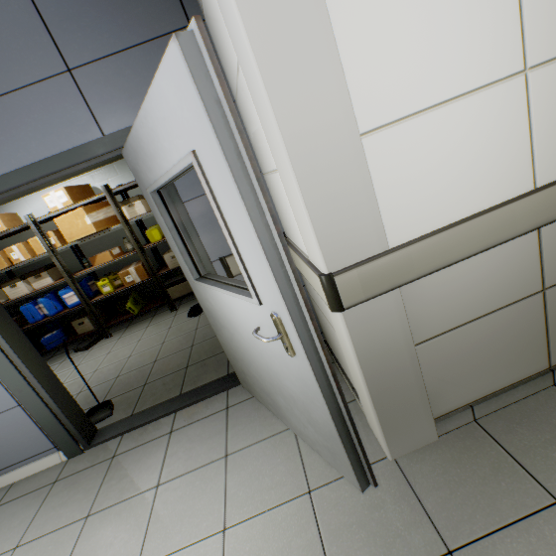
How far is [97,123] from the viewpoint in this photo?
7.21 ft

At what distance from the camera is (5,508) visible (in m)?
2.55

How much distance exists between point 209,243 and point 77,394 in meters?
3.00

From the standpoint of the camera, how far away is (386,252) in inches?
52.1

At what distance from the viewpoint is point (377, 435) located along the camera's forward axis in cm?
175

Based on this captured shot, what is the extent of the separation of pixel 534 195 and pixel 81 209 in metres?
5.45

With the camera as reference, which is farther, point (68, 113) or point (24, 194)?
point (24, 194)

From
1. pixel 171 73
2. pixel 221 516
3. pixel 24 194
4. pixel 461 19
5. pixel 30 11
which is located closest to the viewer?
pixel 171 73

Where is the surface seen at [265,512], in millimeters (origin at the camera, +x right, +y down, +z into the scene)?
(-64, 1277, 1691)

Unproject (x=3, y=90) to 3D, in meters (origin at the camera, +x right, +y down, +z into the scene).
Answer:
(-1.70, -1.16, 2.09)

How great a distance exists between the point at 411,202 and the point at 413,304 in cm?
47

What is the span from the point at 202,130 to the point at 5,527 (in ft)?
10.4

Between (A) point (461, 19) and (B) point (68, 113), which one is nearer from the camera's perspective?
(A) point (461, 19)

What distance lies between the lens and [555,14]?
1.20 meters

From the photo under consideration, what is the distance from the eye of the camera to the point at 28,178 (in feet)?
7.24

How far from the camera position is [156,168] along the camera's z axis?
5.61 ft

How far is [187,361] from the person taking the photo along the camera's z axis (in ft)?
12.2

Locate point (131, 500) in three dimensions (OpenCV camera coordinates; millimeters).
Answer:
(-975, 1496, 2127)

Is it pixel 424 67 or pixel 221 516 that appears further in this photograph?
pixel 221 516

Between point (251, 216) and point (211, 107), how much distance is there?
0.35 metres

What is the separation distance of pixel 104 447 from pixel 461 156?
11.0 feet

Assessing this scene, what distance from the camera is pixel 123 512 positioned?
81.2 inches

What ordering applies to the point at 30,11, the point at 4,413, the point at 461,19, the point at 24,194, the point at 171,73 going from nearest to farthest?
the point at 171,73 < the point at 461,19 < the point at 30,11 < the point at 24,194 < the point at 4,413
